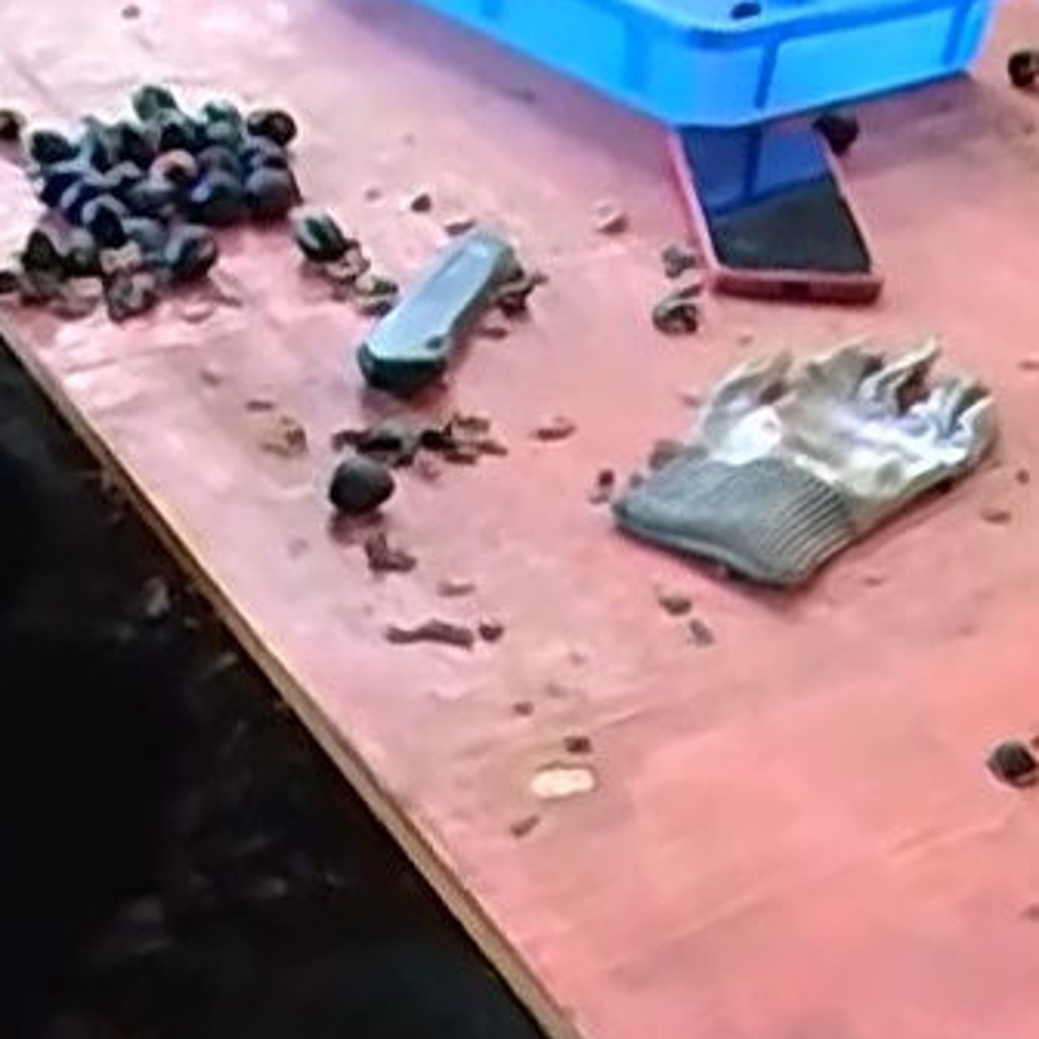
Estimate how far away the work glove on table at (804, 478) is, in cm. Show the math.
Opposite edges: (643, 541), (939, 346)
Actual size parallel to the image plane: about 13.4 cm
Size in the image = sqrt((939 - 643)^2 + (541 - 346)^2) = 354 px
Focal length: about 1870 px
Distance from the camera = focal length * actual size / size in the image = 1870 * 13.4 / 354 = 70.8 cm
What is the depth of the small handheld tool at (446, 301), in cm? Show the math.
Opposite edges: (496, 231), (378, 388)
Actual size parallel to the image plane: about 8.2 cm
Size in the image = sqrt((496 - 378)^2 + (388 - 231)^2) = 196 px
Distance from the camera = focal length * actual size / size in the image = 1870 * 8.2 / 196 = 78.2 cm
